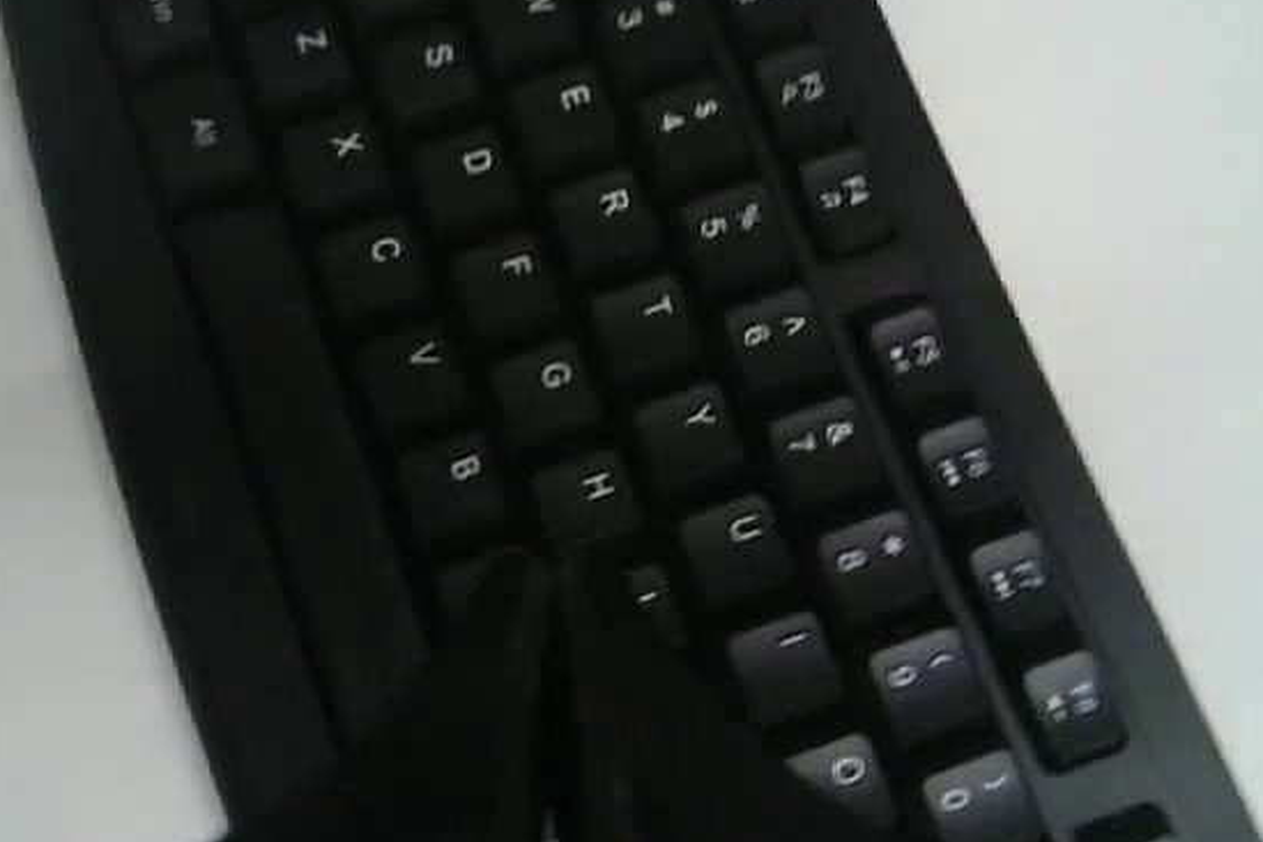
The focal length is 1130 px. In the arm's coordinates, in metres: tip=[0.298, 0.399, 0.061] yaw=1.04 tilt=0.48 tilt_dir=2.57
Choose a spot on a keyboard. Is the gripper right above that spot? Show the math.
Keyboard: pixel (498, 210)
Spot straight below the gripper: (536, 647)
Gap right in the image ≈ -0.007 m
Gap up in the image ≈ 0.068 m
Image right, in the arm's axes = (cos(yaw), sin(yaw)) = (cos(1.04), sin(1.04)) = (0.506, 0.862)
Image up, in the arm's axes = (-sin(yaw), cos(yaw)) = (-0.862, 0.506)
Move = gap right · image right + gap up · image up = -0.007 · (0.506, 0.862) + 0.068 · (-0.862, 0.506) = (-0.062, 0.028) m
Target = tip + move = (0.298, 0.399) + (-0.062, 0.028) = (0.236, 0.427) m
Distance to move = √((-0.062)² + 0.028²) = 0.068 m
Lined up (within 0.02 m)? 0.068 ≥ 0.02, so no
